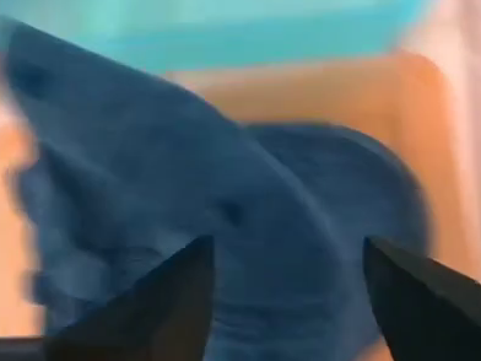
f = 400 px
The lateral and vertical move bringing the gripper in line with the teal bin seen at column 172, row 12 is sixty-five millimetres left and seventy millimetres up.
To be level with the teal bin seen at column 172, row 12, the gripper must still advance two hundred eleven millimetres.
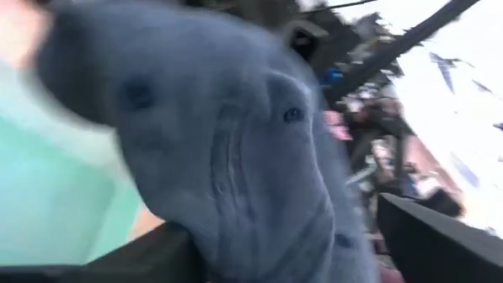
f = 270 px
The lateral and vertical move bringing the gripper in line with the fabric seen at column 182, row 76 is thirty-seven millimetres left and fifty millimetres up.
